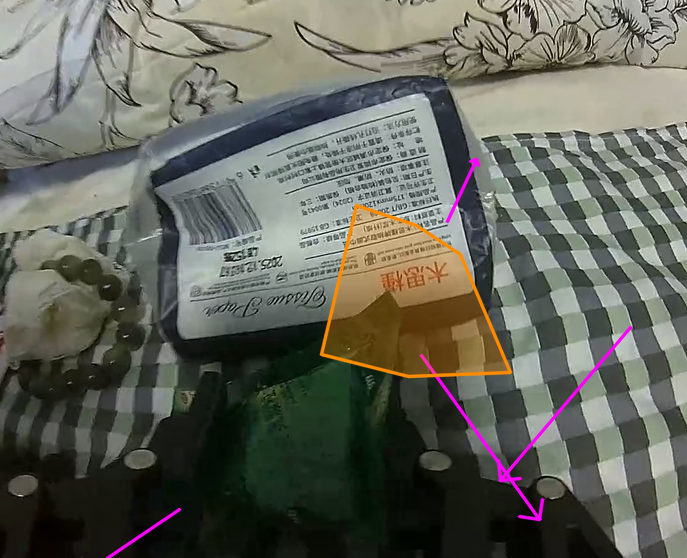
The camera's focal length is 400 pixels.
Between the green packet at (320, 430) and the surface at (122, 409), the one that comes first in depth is the green packet at (320, 430).
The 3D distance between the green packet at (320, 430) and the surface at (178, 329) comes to 2.7 in.
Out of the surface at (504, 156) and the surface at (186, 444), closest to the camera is the surface at (186, 444).
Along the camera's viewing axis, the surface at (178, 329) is 5.2 in out.
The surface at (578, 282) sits 5.1 in from the camera.
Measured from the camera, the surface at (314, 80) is 8.9 in away.
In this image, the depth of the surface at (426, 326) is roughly 5.1 in.
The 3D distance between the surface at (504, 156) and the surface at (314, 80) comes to 4.9 in.
